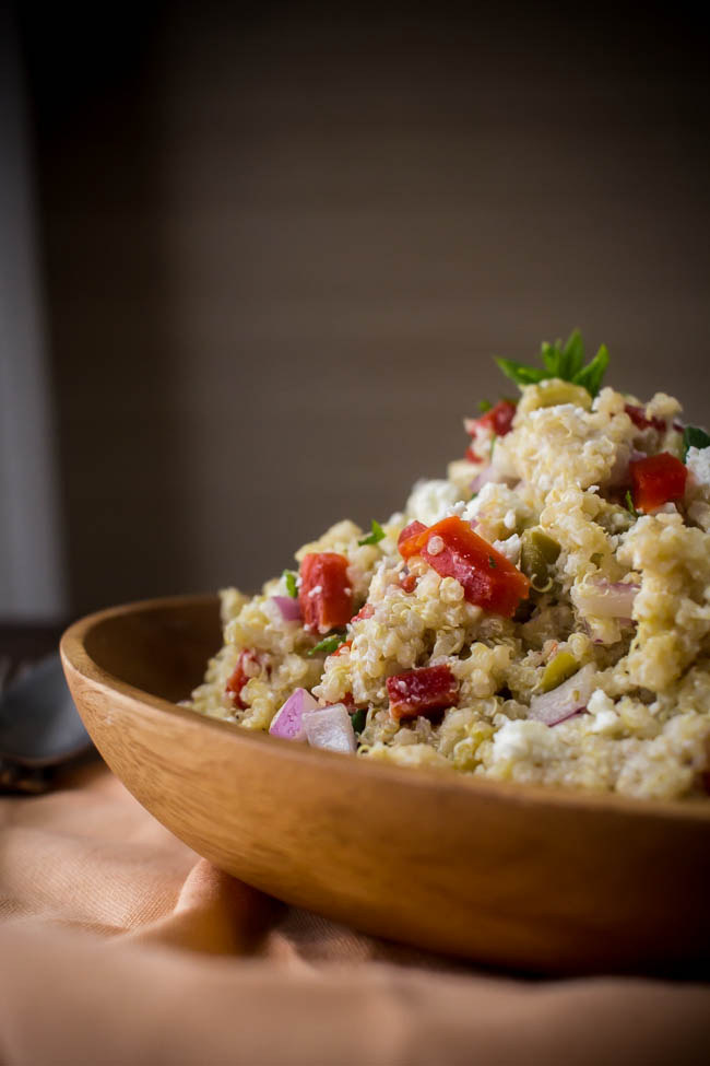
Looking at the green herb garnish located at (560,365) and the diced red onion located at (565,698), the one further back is the green herb garnish.
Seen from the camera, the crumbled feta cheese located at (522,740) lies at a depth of 7.8 in.
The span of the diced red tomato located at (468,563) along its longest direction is 0.9 in.
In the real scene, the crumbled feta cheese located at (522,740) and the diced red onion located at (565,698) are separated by 0.7 in, point to point.
